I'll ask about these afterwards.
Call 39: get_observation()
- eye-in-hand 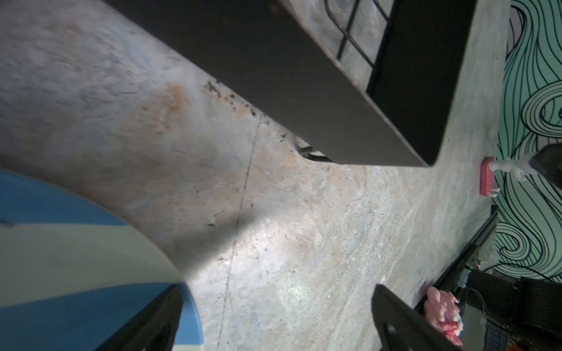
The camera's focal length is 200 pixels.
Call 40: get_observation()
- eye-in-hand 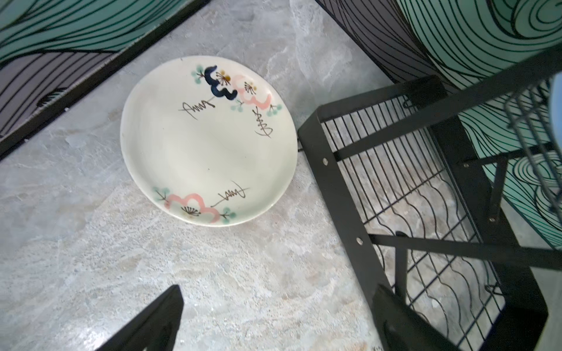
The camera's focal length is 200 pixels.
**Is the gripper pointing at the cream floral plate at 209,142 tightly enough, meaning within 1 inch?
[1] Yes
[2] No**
2

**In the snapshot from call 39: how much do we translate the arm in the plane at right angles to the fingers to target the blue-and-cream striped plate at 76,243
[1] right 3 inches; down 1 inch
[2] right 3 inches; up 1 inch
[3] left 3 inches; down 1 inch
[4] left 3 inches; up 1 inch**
4

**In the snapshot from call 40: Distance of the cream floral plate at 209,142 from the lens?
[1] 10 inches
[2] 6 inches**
1

